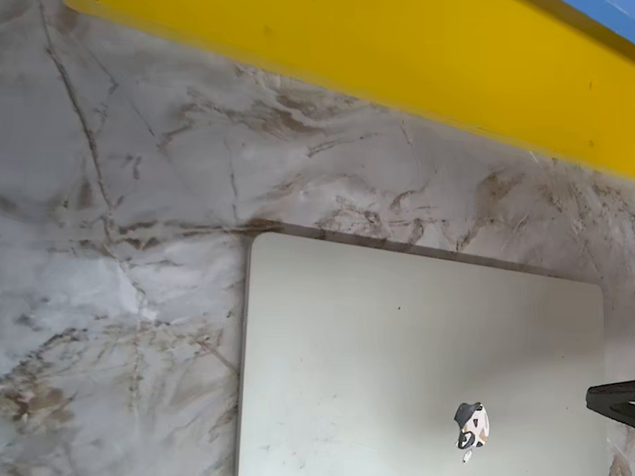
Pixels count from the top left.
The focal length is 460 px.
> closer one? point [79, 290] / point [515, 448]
Point [79, 290]
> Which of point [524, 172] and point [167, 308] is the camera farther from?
Point [524, 172]
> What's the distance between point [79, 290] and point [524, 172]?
31.1 cm
